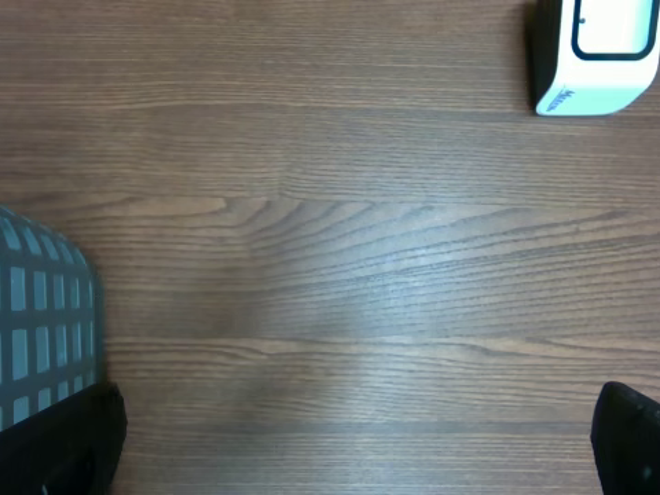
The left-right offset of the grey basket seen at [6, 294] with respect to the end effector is 181 millimeters to the left.
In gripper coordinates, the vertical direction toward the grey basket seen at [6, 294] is down.
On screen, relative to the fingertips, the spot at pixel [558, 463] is lower.
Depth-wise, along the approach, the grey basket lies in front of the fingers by 127 millimeters.
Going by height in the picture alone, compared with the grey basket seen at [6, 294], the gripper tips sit lower.
